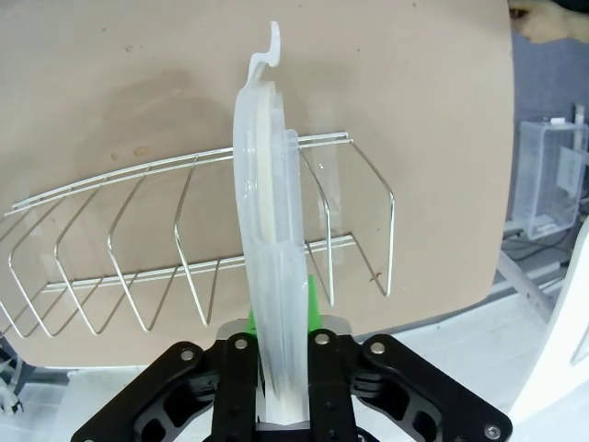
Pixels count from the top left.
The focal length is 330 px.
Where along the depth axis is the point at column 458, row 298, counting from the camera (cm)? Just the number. 32.2
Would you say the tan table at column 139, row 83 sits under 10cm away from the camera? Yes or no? no
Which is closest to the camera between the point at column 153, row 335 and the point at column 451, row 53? point at column 451, row 53
